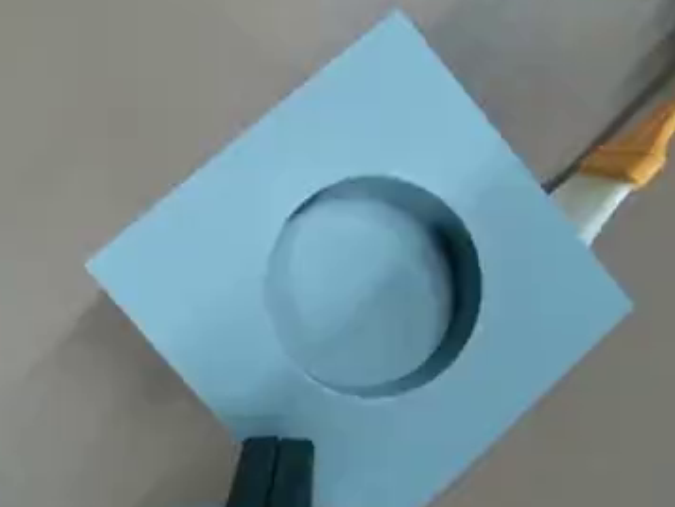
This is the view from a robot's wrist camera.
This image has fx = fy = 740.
In this photo, of the point at (496, 350) and the point at (658, 288), the more distant one is the point at (658, 288).
Between the point at (101, 398) and the point at (346, 388), the distance is 10.3 centimeters.
The depth of the point at (346, 388) is 16.8 centimeters.
Comparing how far the point at (647, 267) and the point at (405, 229) are from the camera, the farther is the point at (647, 267).
Of the point at (511, 341) and the point at (101, 398), the one in front from the camera's view is the point at (511, 341).
The vector from the point at (511, 341) to the point at (647, 267) has a length of 11.8 centimeters.
